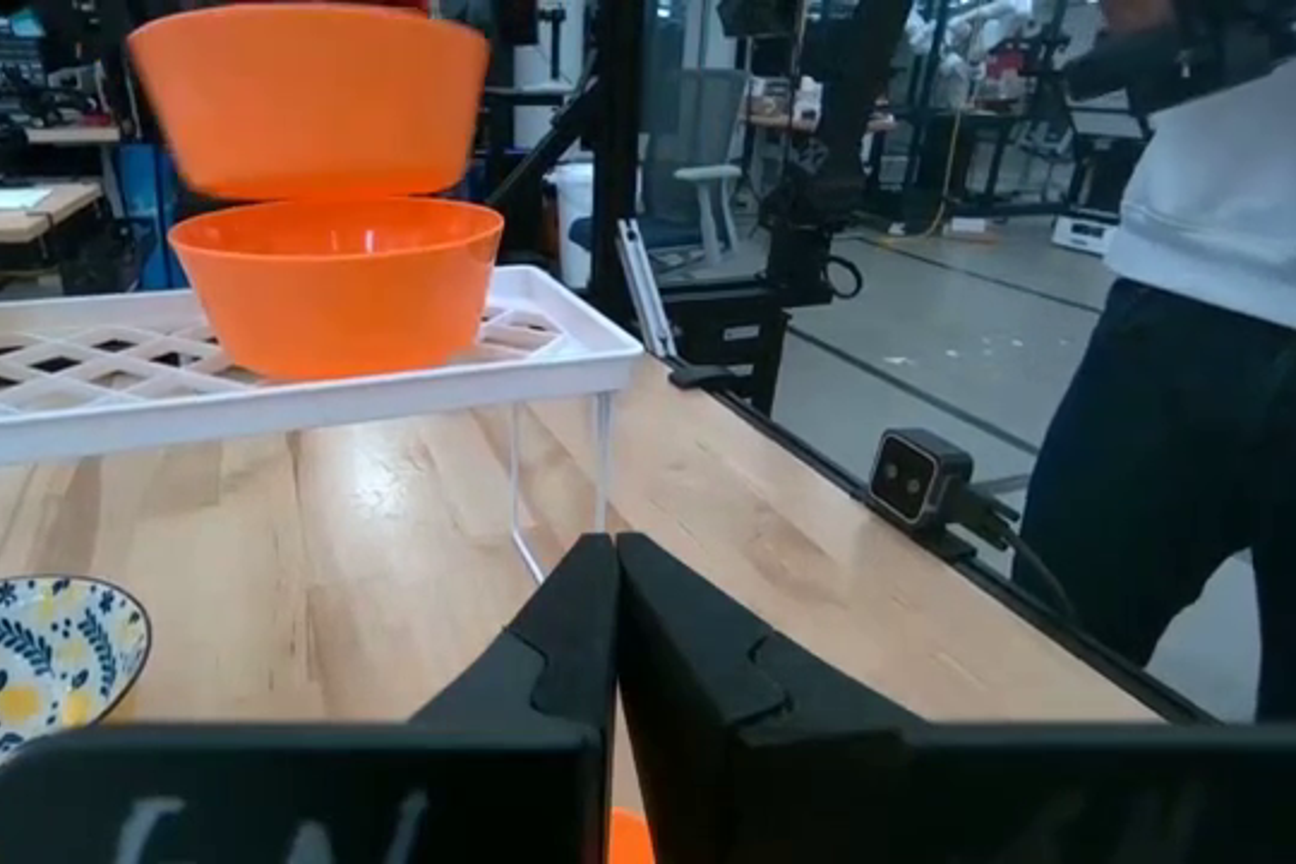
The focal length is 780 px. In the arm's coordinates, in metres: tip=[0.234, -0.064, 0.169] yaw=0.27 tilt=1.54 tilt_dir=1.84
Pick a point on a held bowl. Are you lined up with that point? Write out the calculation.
Held bowl: at (308, 97)
Going straight down, the gripper lands: below the picture
Error right in the picture ≈ -0.080 m
Error up in the picture ≈ 0.147 m
Picture right, in the arm's axes = (cos(yaw), sin(yaw)) = (cos(0.27), sin(0.27)) = (0.964, 0.267)
Picture up, in the arm's axes = (-sin(yaw), cos(yaw)) = (-0.267, 0.964)
Move = error right × picture right + error up × picture up = -0.080 × (0.964, 0.267) + 0.147 × (-0.267, 0.964) = (-0.116, 0.120) m
Target = tip + move = (0.234, -0.064) + (-0.116, 0.120) = (0.118, 0.056) m
Distance to move = √((-0.116)² + 0.120²) = 0.167 m
Lined up (within 0.02 m)? 0.167 ≥ 0.02, so no
